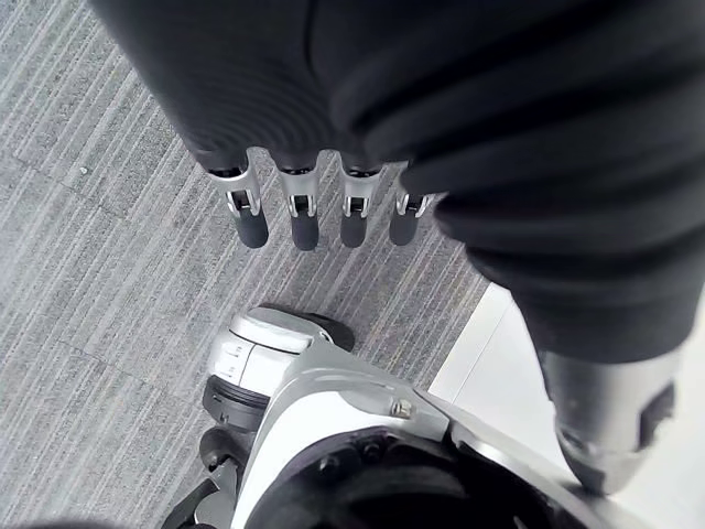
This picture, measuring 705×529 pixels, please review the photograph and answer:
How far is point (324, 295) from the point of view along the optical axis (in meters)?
0.574

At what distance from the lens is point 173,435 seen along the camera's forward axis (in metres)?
0.553

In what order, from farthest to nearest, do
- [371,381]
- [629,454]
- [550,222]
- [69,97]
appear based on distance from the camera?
1. [69,97]
2. [371,381]
3. [629,454]
4. [550,222]

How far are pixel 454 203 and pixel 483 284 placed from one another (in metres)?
0.586

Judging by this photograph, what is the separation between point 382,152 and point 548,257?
42mm

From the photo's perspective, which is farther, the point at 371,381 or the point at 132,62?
the point at 371,381

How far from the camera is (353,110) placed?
0.070 m

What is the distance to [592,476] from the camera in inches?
4.24

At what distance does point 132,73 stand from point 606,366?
0.676 m

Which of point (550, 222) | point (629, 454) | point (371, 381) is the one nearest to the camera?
point (550, 222)

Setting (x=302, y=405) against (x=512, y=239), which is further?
(x=302, y=405)

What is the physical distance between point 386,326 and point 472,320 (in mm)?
158

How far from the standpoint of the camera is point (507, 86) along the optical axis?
0.176 ft

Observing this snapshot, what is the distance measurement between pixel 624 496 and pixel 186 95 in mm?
428

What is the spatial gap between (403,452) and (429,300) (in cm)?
52.3

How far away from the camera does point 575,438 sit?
3.75 inches

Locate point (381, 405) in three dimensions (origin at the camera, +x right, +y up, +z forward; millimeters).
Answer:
(7, -48, 121)

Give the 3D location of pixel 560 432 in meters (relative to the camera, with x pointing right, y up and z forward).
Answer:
(0.062, -0.049, 0.104)

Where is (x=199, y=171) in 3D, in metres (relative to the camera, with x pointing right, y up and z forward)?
(-0.260, 0.164, 0.530)

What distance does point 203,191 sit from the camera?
53.4 centimetres

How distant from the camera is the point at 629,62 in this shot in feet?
0.150

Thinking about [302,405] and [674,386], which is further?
[302,405]

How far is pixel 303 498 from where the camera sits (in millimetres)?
90
